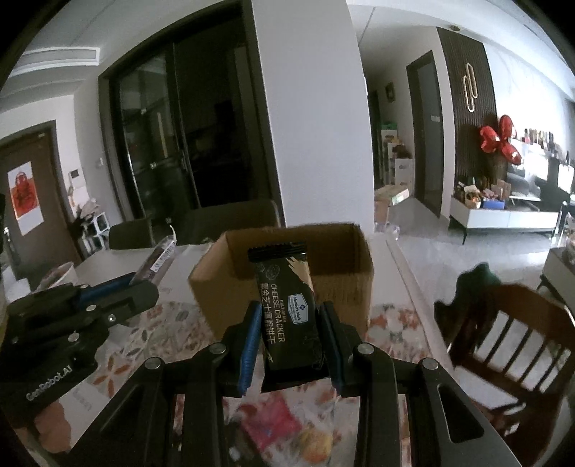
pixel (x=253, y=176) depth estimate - 156 cm
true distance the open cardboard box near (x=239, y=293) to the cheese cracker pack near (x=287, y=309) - 15 cm
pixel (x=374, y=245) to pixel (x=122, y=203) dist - 211 cm
